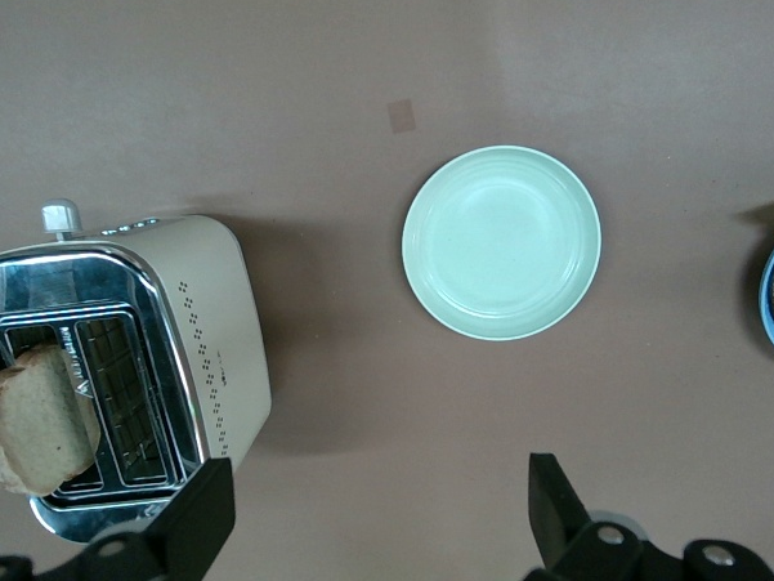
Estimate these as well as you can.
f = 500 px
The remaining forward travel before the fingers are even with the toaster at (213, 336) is 252 mm.
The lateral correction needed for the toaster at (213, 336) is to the left.
